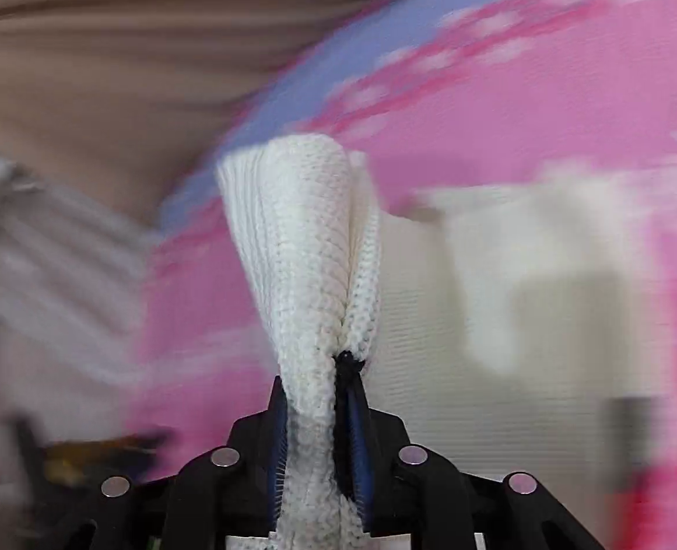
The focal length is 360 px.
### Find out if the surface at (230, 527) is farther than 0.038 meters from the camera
Yes.

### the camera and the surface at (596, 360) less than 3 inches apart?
No.

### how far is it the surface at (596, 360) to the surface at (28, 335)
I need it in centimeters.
91.1 centimeters.

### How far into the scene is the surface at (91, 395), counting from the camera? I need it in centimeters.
64.4 centimeters.

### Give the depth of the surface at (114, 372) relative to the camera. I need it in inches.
27.8 inches.

